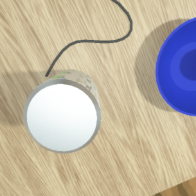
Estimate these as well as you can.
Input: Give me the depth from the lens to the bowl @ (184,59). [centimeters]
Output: 31 cm
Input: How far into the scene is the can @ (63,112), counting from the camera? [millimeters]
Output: 195 mm
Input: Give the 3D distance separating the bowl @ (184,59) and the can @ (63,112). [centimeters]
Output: 19 cm
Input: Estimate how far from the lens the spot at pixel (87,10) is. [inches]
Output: 12 in
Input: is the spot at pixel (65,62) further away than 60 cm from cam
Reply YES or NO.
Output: NO
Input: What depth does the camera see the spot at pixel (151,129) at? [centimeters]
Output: 33 cm
